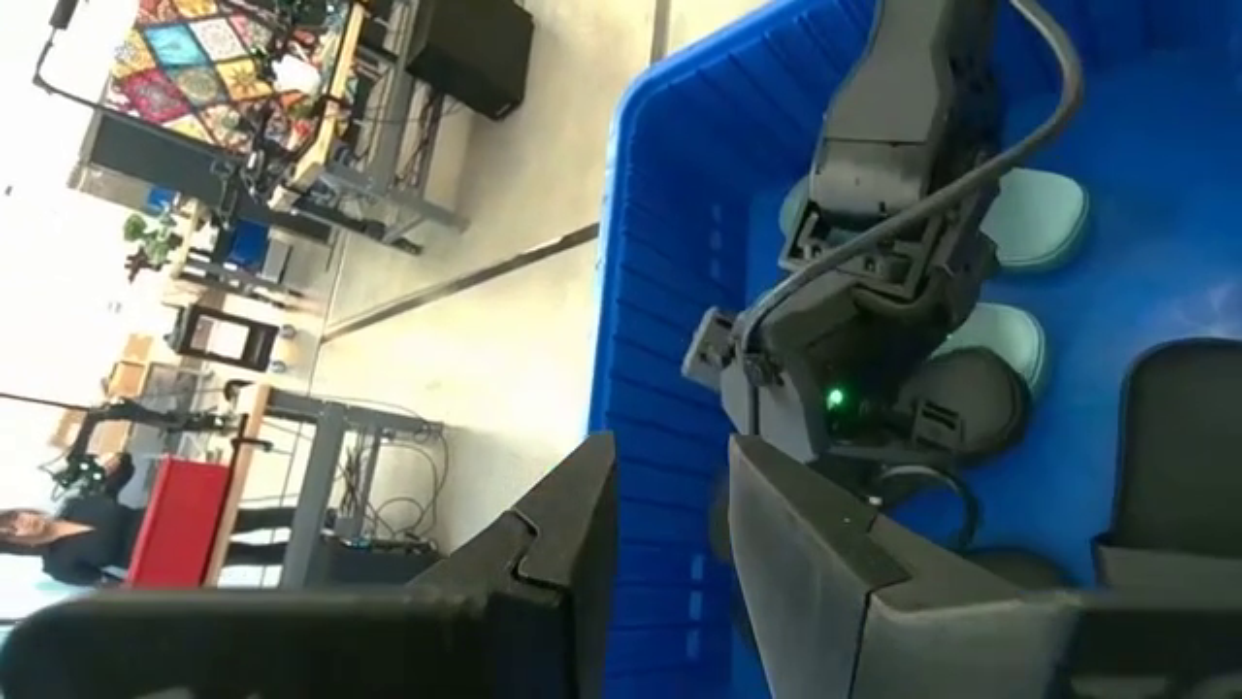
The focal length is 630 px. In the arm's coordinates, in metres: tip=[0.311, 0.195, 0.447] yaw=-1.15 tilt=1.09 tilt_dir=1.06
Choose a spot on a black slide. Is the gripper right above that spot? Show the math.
Black slide: at (1171, 544)
Spot straight below the gripper: (1200, 596)
Error right in the picture ≈ -0.003 m
Error up in the picture ≈ 0.029 m
Picture right, in the arm's axes = (cos(yaw), sin(yaw)) = (cos(-1.15), sin(-1.15)) = (0.408, -0.913)
Picture up, in the arm's axes = (-sin(yaw), cos(yaw)) = (0.913, 0.408)
Move = error right × picture right + error up × picture up = -0.003 × (0.408, -0.913) + 0.029 × (0.913, 0.408) = (0.025, 0.015) m
New position = tip + move = (0.311, 0.195) + (0.025, 0.015) = (0.336, 0.210) m
Length of the move = √(0.025² + 0.015²) = 0.029 m
Lined up (within 0.02 m)? 0.029 ≥ 0.02, so no
